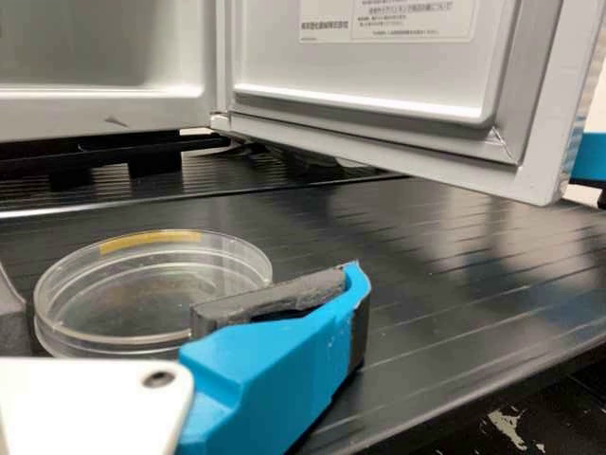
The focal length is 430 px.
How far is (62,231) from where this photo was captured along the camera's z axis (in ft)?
0.904

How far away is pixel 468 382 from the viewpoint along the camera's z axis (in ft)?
0.523

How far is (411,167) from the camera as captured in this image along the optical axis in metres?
0.304

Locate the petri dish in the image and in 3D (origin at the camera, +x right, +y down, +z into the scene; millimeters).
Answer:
[142,284], at (-72, 28, 195)

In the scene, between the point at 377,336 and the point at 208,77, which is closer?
the point at 377,336

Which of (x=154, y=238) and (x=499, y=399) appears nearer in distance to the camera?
(x=499, y=399)

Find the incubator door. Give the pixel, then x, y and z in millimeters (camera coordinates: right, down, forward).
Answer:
(398, 104), at (69, -83, 298)

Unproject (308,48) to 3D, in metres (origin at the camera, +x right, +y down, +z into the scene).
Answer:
(0.007, -0.149, 0.364)

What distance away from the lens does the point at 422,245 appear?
0.281 m

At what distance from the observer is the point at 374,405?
14.6 centimetres

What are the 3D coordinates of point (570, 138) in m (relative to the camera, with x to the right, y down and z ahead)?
(0.141, -0.044, 0.223)

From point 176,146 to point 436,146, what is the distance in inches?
10.84

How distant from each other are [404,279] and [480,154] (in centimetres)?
9.3

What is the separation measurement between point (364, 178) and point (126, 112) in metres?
0.235

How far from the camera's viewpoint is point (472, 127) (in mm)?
260

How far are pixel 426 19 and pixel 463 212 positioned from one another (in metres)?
0.150

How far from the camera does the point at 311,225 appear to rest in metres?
0.310

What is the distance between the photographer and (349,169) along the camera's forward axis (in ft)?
1.538
